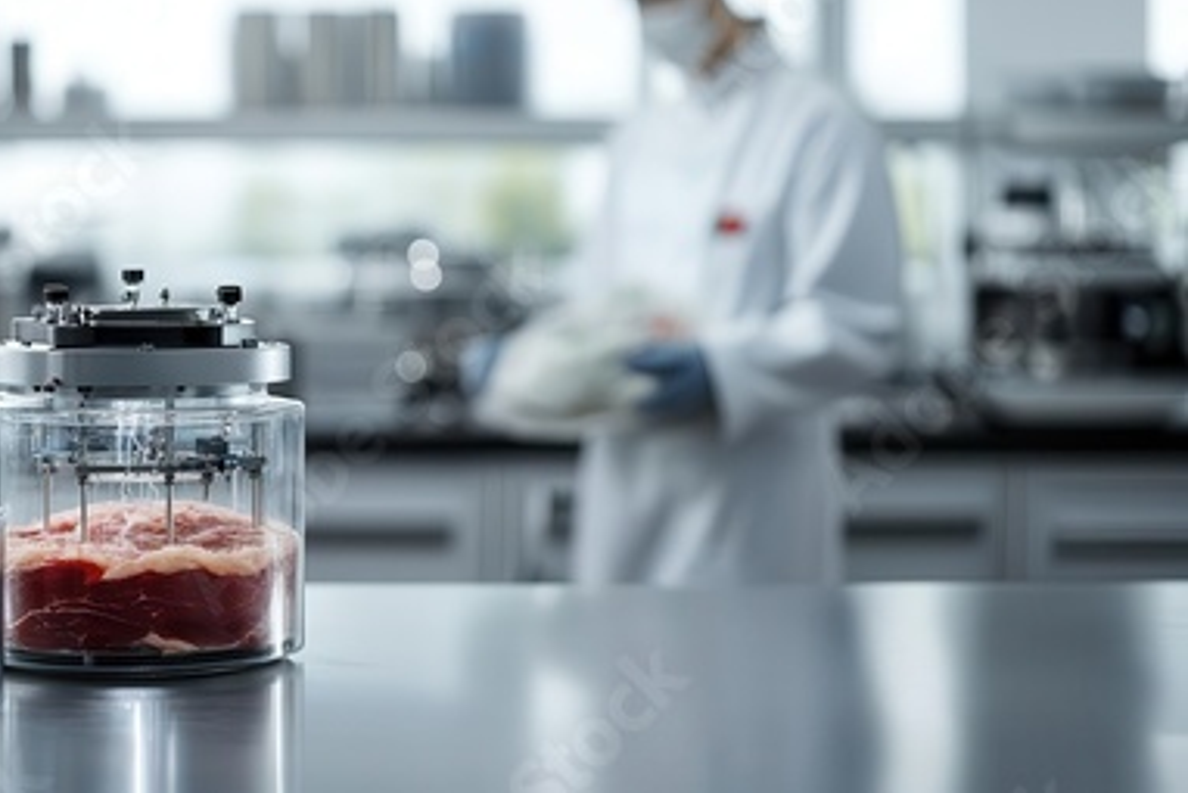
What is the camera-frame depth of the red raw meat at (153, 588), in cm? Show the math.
Opposite edges: (7, 579), (298, 572)
Actual span across the line of sight ≈ 20.0 cm
Apparent span = √((298 − 7)² + (579 − 572)²) = 291 px
Focal length ≈ 2160 px
Depth = focal length × actual span / apparent span = 2160 × 20.0 / 291 = 148.5 cm
